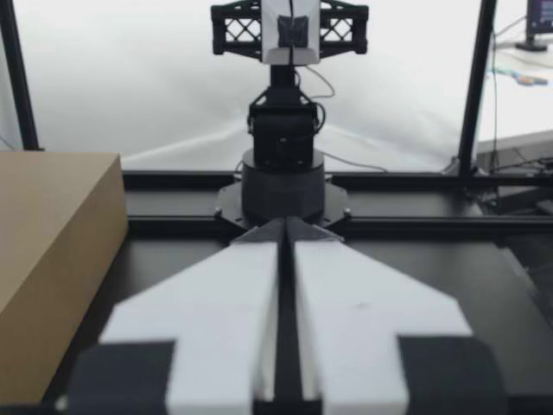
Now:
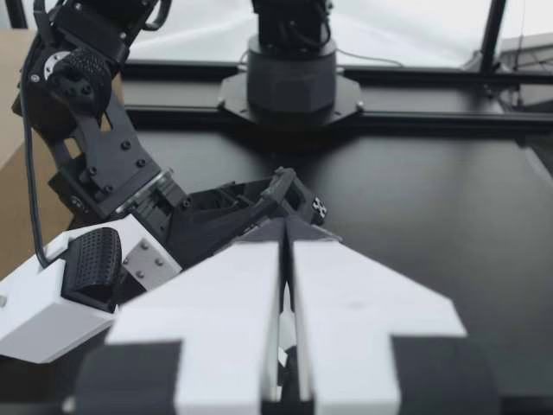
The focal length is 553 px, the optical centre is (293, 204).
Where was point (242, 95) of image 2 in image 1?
[237, 204]
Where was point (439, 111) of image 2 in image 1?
[422, 214]
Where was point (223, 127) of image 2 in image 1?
[219, 235]
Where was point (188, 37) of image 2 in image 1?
[187, 147]
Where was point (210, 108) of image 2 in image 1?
[207, 217]
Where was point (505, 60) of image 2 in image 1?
[481, 164]
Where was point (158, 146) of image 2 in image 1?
[155, 255]
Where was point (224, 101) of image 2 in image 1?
[221, 210]
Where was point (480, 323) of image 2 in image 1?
out of view
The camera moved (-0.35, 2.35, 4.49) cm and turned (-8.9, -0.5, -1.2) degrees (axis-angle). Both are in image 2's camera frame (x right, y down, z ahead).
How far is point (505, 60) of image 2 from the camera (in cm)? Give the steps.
Same point in image 1: (481, 164)
Lens distortion: small
Corrected for the turn = (481, 164) rotated by (8.9, 0.5, 1.2) degrees = (493, 80)
Disparity in y = 80 - 60 = 20 px
Pixels from centre = 80 - 204 = -124 px
Depth = (focal length × move down - pixels from centre × move ahead) / disparity = (553 × 2.35 - (-124) × 4.49) / 20 = (1299.55 - (-556.76)) / 20 = 1856.31 / 20 = 92.8 cm
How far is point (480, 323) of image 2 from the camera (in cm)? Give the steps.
Same point in image 1: out of view, so can't triangulate
Depth by eye ≈ 47.0 cm
